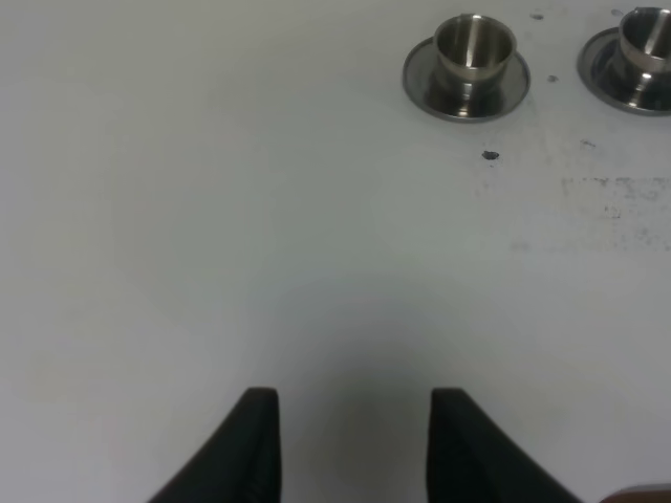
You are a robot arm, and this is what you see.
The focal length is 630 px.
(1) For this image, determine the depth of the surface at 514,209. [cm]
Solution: About 38.4 centimeters.
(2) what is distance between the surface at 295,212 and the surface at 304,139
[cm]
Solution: About 6.1 centimeters.
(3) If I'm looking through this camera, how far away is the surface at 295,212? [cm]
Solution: About 38.2 centimeters.
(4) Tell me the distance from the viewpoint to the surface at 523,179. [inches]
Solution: About 15.7 inches.
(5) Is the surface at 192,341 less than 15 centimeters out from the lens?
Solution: No.
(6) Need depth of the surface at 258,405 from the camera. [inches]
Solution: About 4.3 inches.
